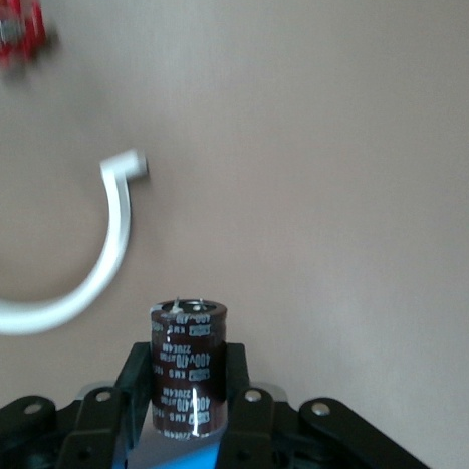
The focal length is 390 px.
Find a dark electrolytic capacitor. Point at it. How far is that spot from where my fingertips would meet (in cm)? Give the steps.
Where the fingertips would meet: pixel (187, 379), depth ≈ 16.4 cm
Dark electrolytic capacitor: pixel (187, 327), depth ≈ 13.4 cm
Ahead = object depth - fingertip depth = 13.4 - 16.4 = -3.0 cm
Right of the fingertips ≈ 0.2 cm
Down from the fingertips ≈ -2.9 cm
Total distance = √(ahead² + right² + down²) = √((-3.0)² + 0.2² + (-2.9)²) = 4.2 cm
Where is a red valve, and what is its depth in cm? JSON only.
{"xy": [0, 21], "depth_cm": 23.0}
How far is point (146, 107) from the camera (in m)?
0.271
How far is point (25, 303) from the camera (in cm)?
29.2
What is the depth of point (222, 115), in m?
0.271
